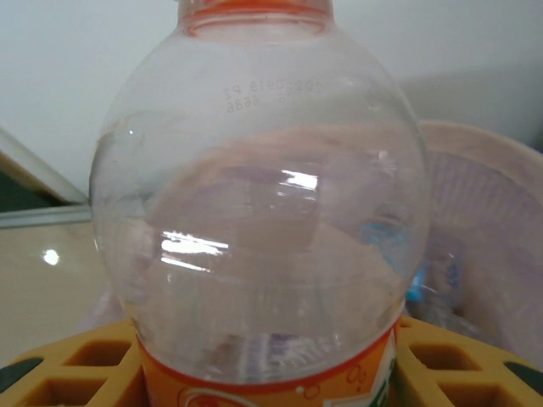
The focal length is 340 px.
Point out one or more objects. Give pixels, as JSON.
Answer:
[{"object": "bottle", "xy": [254, 212]}]

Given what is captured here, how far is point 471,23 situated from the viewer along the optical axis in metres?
0.388

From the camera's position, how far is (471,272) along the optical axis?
0.819 ft

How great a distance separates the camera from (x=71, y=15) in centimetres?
42.6

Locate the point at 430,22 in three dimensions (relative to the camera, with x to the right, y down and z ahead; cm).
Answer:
(19.1, -21.2, 39.2)

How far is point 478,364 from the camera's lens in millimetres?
62

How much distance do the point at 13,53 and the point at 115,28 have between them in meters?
0.178

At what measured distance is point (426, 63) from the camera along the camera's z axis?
0.436 m

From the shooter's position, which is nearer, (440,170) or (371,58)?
(440,170)

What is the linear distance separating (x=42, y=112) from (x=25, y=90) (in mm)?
47

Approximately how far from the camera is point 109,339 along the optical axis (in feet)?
0.235

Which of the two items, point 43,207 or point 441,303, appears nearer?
point 441,303

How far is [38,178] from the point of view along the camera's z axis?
2.446 ft

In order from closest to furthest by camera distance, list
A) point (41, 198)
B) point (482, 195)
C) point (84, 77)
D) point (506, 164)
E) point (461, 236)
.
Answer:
point (506, 164), point (482, 195), point (461, 236), point (84, 77), point (41, 198)

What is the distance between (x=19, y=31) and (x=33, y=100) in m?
0.134

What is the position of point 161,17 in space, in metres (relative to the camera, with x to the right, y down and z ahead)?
(-0.136, -0.232, 0.417)

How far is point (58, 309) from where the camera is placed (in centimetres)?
57.2

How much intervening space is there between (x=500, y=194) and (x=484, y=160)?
0.022m
